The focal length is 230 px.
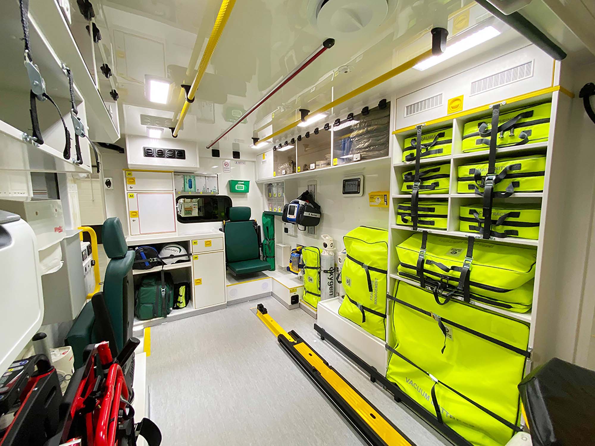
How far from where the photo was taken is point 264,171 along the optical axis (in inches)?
163

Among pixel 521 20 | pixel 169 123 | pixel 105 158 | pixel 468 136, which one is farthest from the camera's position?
pixel 105 158

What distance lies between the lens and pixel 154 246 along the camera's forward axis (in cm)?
344

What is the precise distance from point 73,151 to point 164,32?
2.60 feet

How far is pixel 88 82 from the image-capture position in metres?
1.24

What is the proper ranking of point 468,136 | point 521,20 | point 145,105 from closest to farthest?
1. point 521,20
2. point 468,136
3. point 145,105

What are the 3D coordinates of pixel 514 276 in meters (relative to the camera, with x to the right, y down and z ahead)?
(1.23, 0.30, 1.29)

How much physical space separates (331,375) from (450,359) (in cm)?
100

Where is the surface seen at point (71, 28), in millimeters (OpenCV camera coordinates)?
(-1155, -993, 1165)

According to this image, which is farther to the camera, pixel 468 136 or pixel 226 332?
pixel 226 332

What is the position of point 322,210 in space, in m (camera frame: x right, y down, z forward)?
(0.38, -0.19, 3.42)

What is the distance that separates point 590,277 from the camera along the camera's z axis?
1.35 meters

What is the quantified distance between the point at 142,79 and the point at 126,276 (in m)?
1.44

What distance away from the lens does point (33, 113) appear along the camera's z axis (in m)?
0.72

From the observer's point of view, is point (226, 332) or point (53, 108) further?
point (226, 332)

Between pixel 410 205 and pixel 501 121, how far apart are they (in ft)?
2.39

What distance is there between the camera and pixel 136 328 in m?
2.91

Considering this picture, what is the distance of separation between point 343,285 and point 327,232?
106 centimetres

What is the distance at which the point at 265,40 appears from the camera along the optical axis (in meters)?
1.25

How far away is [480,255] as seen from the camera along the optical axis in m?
1.48

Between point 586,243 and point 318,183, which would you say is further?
point 318,183

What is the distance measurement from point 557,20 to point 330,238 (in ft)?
8.19

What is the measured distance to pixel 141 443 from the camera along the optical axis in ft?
4.28
